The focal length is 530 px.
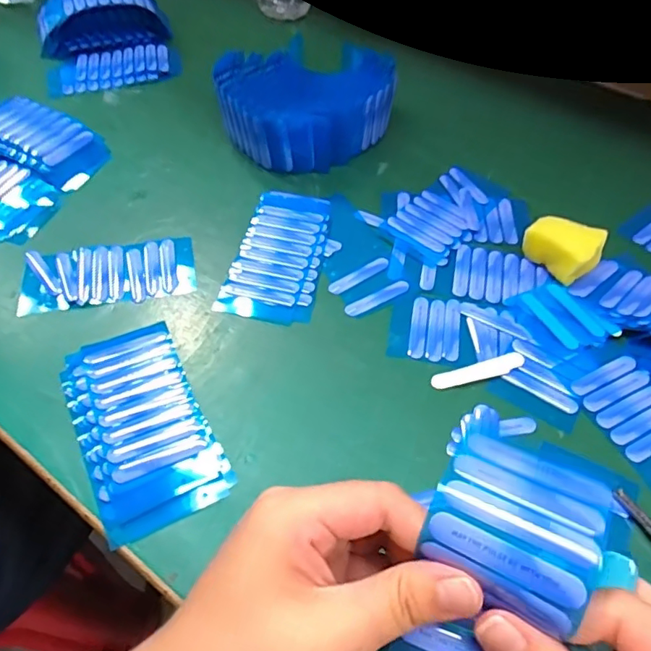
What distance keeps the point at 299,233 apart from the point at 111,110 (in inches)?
9.94

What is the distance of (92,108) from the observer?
1.682ft

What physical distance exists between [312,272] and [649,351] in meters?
0.23

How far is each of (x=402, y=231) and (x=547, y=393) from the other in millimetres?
161

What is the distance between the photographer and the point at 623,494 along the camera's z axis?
0.29 metres

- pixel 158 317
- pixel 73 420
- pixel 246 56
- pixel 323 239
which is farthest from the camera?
pixel 246 56

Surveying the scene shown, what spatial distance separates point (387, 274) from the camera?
389 millimetres

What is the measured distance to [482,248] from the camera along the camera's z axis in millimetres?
407

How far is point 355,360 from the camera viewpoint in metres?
0.34

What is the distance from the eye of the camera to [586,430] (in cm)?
31.6

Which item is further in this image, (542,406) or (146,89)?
(146,89)

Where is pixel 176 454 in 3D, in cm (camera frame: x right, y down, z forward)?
(-8.3, 7.2, 29.7)

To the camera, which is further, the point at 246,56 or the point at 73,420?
the point at 246,56

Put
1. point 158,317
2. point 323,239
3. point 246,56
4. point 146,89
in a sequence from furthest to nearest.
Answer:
point 146,89 → point 246,56 → point 323,239 → point 158,317

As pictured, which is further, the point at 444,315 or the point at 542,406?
the point at 444,315

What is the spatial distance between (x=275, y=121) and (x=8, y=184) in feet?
0.73

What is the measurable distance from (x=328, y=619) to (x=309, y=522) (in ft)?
0.10

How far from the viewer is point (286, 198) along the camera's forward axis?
43.4cm

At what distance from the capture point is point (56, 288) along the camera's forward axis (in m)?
0.38

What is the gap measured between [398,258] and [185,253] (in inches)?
6.28

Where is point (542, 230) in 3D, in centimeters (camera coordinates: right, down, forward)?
(15.6, -6.8, 38.1)

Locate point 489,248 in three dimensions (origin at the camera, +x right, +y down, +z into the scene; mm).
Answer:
(126, -59, 407)

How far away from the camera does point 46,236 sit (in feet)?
1.33
